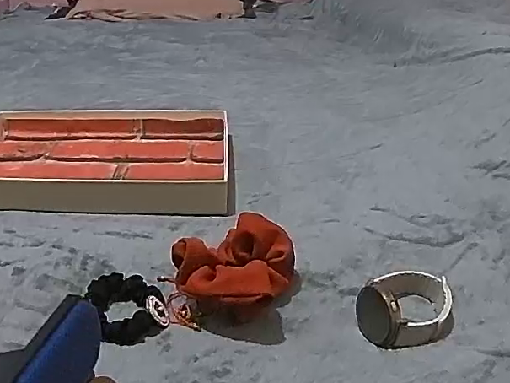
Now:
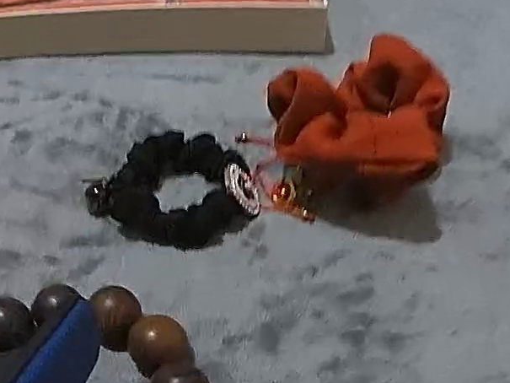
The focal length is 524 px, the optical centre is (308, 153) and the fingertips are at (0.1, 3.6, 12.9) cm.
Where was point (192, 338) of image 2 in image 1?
out of view
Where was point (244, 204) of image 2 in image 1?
[157, 320]
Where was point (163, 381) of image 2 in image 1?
out of view
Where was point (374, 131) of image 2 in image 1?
[231, 276]
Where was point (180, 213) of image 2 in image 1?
[119, 324]
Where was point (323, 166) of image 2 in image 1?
[202, 298]
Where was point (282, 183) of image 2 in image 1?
[183, 307]
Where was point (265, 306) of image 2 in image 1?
[165, 377]
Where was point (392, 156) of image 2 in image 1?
[240, 292]
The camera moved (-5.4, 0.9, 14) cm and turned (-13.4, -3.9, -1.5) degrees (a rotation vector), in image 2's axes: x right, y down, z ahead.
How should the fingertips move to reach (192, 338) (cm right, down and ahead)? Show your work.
Match in image 1: out of view, so can't triangulate
Estimated depth ≈ 16.6 cm
Right of the camera ≈ -3.9 cm
Down from the camera ≈ 6.3 cm
From the fingertips = (right, down, depth) − fingertips = (-3.9, 6.3, 16.6) − (0.1, 3.6, 12.9) = (-4.0, 2.7, 3.7) cm
Between the fingers? no
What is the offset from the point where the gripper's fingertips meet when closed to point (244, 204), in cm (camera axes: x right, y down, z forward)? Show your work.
Match in image 1: (157, 320)
Lens distortion: too large to triangulate
Estimated depth ≈ 21.5 cm
Right of the camera = (x − centre x) × depth / focal length = (244 − 308) × 21.5 / 524 = -2.6 cm
Down from the camera = (y − centre y) × depth / focal length = (204 − 153) × 21.5 / 524 = 2.1 cm
From the fingertips = (right, down, depth) − fingertips = (-2.6, 2.1, 21.5) − (0.1, 3.6, 12.9) = (-2.7, -1.5, 8.6) cm
Between the fingers? no
